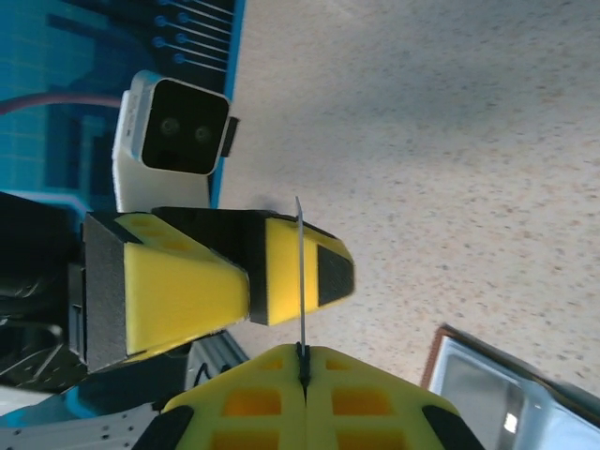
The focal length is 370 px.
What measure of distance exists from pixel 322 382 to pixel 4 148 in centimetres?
75.1

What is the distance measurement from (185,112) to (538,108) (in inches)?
8.86

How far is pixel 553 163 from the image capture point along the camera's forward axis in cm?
23.3

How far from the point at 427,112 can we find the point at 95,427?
50.5cm

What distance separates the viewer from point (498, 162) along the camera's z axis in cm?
26.3

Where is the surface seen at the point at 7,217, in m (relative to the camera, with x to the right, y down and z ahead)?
(-0.152, -0.006, 0.188)

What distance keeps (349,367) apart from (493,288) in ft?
0.738

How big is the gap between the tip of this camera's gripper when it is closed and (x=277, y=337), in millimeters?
442

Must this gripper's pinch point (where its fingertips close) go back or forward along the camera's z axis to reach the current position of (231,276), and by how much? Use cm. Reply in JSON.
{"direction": "forward", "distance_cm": 2.1}

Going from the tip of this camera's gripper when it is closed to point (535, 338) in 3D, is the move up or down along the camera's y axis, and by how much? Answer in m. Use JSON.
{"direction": "down", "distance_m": 0.037}

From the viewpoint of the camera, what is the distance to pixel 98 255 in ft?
0.418

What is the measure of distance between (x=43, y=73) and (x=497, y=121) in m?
0.695

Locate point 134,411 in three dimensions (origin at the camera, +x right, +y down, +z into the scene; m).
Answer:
(-0.217, 0.237, 0.472)

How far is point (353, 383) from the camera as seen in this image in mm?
70

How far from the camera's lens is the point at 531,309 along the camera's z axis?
240 mm

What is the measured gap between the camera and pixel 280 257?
0.185 meters

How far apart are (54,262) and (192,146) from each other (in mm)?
104

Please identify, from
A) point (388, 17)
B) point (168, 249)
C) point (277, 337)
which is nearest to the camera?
point (168, 249)

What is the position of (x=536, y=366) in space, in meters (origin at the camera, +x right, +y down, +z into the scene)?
(0.153, 0.089, 0.236)

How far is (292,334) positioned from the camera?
48.4 centimetres

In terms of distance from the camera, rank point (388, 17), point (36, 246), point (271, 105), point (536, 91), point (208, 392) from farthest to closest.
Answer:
1. point (271, 105)
2. point (388, 17)
3. point (536, 91)
4. point (36, 246)
5. point (208, 392)

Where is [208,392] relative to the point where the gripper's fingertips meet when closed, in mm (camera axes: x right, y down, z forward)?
(-18, -4, -26)

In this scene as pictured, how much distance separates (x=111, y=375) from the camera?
2.514 ft

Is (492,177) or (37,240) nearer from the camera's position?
(37,240)

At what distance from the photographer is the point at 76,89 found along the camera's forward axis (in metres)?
0.636

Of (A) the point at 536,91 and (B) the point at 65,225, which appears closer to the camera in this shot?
(B) the point at 65,225

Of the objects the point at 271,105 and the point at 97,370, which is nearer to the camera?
the point at 97,370
